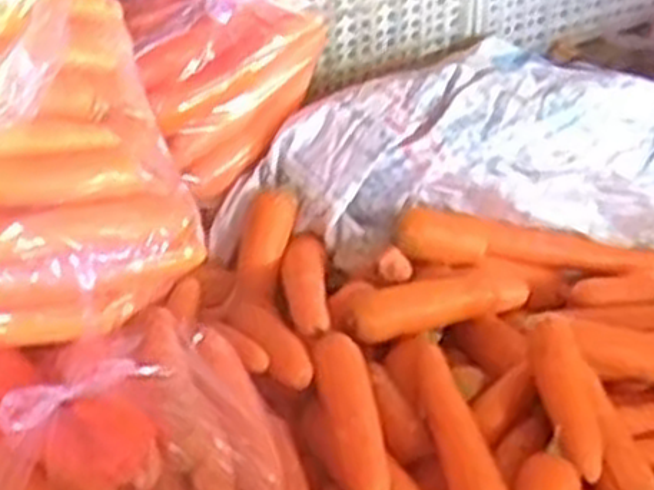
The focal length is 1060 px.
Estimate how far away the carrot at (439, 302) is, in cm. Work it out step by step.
Endpoints: (348, 324), (525, 281)
Physical size ≈ 17.9 cm
Size in pixels = √((525 − 348)² + (324 − 281)²) = 182 px
Depth = focal length × physical size ÷ size in pixels = 1060 × 17.9 ÷ 182 = 104.3 cm
